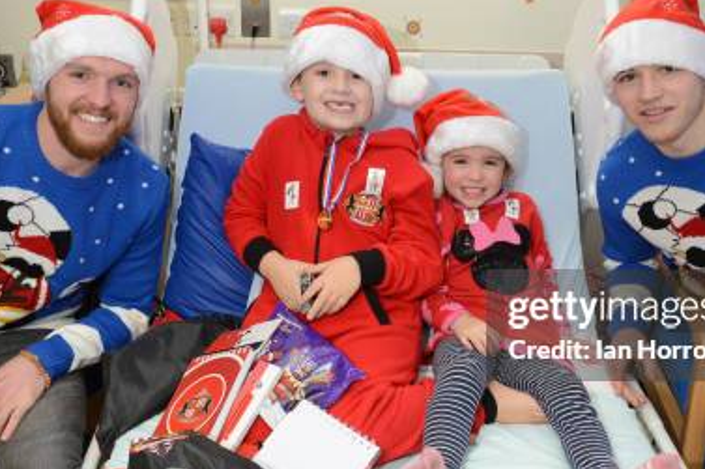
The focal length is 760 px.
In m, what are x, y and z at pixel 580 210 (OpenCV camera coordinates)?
(0.65, -0.07, 2.13)

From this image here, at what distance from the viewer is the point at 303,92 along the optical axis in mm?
1892

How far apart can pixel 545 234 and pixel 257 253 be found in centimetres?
76

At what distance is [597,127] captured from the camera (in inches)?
80.1

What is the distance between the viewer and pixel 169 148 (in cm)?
225

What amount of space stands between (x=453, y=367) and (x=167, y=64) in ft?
4.11

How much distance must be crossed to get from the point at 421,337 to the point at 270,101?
79cm

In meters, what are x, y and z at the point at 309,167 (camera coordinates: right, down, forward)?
(-0.10, -0.17, 1.87)

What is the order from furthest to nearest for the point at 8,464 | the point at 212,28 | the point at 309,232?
the point at 212,28 > the point at 309,232 > the point at 8,464

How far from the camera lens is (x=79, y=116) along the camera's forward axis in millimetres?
1568

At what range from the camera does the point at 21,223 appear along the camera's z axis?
1.60 m

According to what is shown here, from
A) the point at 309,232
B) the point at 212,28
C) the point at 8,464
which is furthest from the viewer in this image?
the point at 212,28

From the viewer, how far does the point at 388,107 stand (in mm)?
2091

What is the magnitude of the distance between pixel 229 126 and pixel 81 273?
0.65 metres

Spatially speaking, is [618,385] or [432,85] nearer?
[618,385]

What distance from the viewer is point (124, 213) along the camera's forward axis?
1693 mm

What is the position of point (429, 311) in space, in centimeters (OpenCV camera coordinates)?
(19, 19, 187)

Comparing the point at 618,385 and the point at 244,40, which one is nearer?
the point at 618,385

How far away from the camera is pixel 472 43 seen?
2964 millimetres

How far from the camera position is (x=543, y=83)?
84.8 inches

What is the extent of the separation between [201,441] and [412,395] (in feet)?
1.53

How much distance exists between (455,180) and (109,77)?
834 mm

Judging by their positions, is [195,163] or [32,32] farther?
[32,32]
